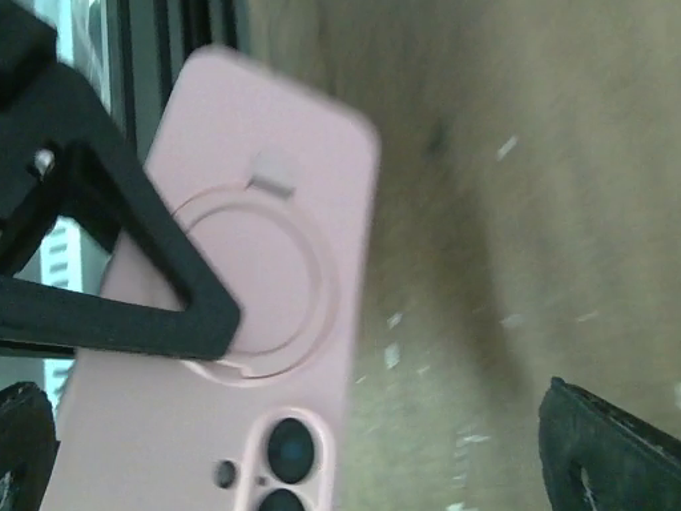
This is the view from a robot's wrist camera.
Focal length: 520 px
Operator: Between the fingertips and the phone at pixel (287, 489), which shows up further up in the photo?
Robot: The fingertips.
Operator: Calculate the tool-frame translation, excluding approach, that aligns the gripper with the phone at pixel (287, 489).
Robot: Left by 0.2 cm / down by 4.0 cm.
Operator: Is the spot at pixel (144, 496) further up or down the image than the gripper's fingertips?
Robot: Down.
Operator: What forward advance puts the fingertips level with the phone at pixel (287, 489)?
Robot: 1.6 cm.
